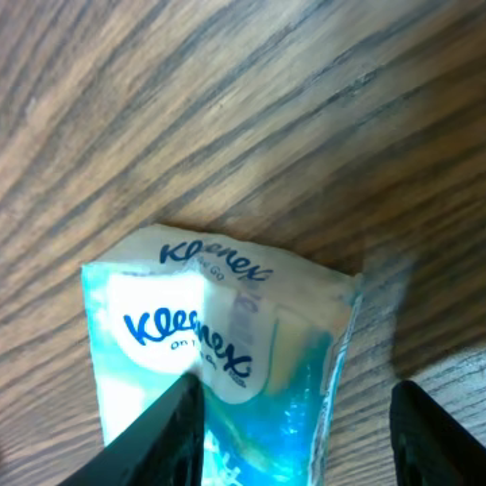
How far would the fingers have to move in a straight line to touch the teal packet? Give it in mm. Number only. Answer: 31
